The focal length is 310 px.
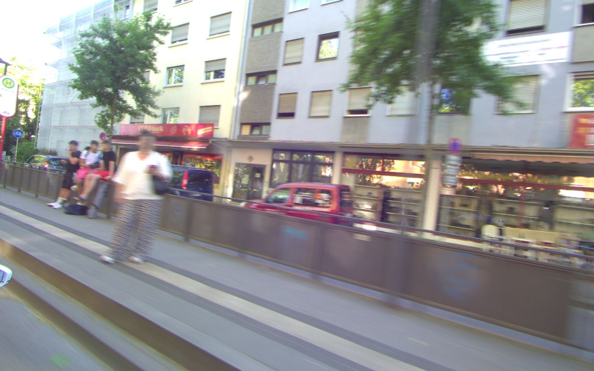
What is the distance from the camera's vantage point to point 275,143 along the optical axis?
14.4 m

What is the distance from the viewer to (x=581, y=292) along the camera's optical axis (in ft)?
9.54

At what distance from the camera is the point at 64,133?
1058 inches

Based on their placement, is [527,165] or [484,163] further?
[484,163]

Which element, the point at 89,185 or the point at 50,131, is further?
the point at 50,131

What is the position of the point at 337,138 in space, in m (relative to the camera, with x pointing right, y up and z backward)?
(1.85, 2.55, -14.44)

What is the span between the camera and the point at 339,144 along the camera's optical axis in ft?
41.5

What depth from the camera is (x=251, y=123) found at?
17342mm

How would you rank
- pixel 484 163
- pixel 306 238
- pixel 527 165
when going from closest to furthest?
1. pixel 306 238
2. pixel 527 165
3. pixel 484 163

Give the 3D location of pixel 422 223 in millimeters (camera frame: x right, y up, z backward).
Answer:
(3415, -784, -8432)

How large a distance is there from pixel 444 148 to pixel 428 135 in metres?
2.59

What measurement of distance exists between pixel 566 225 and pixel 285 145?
1120 centimetres

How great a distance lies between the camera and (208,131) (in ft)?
58.6

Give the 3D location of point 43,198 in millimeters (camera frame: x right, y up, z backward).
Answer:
(-8267, -130, -9910)

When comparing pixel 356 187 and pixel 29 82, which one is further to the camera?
pixel 29 82

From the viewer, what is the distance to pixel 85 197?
7200 millimetres

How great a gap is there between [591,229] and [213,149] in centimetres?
1764

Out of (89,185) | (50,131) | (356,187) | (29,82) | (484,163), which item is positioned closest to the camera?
(89,185)

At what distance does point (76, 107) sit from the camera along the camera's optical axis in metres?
26.0

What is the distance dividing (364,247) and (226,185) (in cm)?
1478

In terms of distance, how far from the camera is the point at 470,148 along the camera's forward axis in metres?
10.2

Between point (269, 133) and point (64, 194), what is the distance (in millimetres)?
10159

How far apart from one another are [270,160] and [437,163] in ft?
27.3
